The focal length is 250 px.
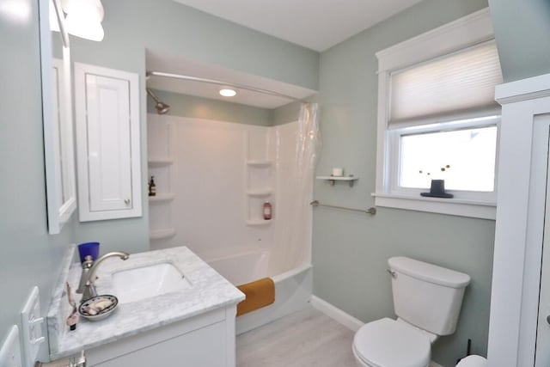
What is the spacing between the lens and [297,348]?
1968 millimetres

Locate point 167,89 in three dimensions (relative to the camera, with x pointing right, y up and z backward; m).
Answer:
(-1.13, 0.98, -2.62)

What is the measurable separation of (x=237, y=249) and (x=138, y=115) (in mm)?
2063

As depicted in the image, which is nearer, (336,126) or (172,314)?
(172,314)

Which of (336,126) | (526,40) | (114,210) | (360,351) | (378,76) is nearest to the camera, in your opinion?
(526,40)

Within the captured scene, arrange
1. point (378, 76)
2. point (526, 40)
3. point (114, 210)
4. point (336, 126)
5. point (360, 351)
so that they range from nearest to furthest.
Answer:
point (526, 40)
point (360, 351)
point (114, 210)
point (378, 76)
point (336, 126)

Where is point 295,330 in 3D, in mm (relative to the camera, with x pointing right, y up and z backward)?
(178, -1293, -2195)

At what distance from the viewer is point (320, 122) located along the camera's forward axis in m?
2.46

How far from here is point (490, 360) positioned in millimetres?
1031

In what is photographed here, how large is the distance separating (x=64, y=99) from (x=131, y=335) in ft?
3.43

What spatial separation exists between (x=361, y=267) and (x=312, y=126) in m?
1.37

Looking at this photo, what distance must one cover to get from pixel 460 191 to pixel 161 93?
9.10 feet

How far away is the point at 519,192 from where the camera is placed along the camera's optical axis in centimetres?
94

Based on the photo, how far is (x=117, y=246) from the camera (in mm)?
1654

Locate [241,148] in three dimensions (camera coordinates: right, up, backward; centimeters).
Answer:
(-43, 45, -316)

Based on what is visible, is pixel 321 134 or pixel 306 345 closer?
pixel 306 345

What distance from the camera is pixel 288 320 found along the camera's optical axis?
2.35m

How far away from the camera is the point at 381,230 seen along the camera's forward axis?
197cm

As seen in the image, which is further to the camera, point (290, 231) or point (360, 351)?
point (290, 231)

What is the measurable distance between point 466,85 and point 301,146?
4.62 feet

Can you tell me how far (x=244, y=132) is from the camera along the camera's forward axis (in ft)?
10.4

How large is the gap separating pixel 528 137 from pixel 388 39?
1.33m

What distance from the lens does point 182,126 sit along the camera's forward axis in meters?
2.75
